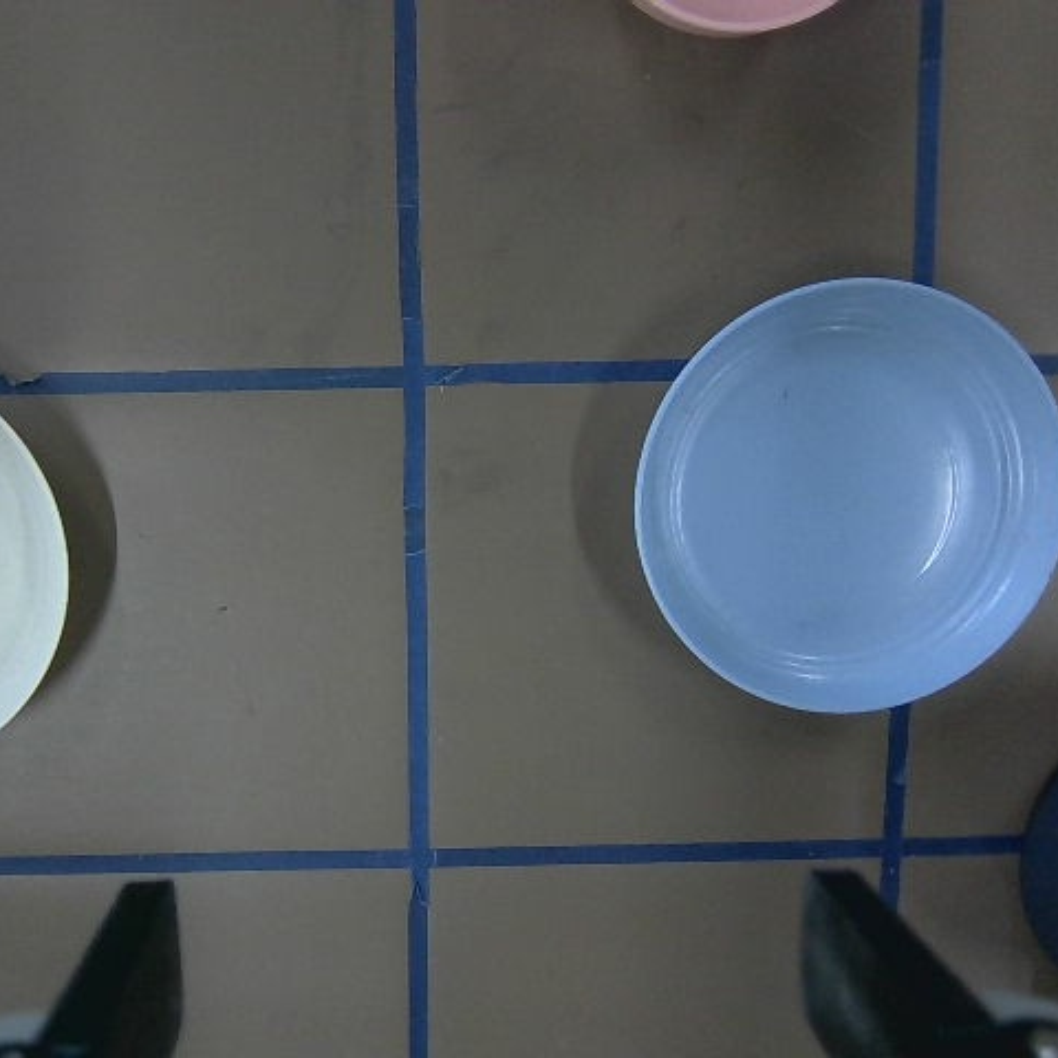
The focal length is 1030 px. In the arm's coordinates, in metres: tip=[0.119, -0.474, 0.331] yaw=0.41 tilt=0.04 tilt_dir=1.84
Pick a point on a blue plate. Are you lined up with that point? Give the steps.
Blue plate: at (851, 497)
Where the gripper would land: (431, 596)
Offset right in the image ≈ 0.201 m
Offset up in the image ≈ 0.044 m
Image right, in the arm's axes = (cos(yaw), sin(yaw)) = (cos(0.41), sin(0.41)) = (0.917, 0.399)
Image up, in the arm's axes = (-sin(yaw), cos(yaw)) = (-0.399, 0.917)
Move = offset right × image right + offset up × image up = 0.201 × (0.917, 0.399) + 0.044 × (-0.399, 0.917) = (0.167, 0.121) m
Goal = tip + move = (0.119, -0.474) + (0.167, 0.121) = (0.286, -0.353) m
Length of the move = √(0.167² + 0.121²) = 0.206 m
Lined up (within 0.02 m)? 0.206 ≥ 0.02, so no
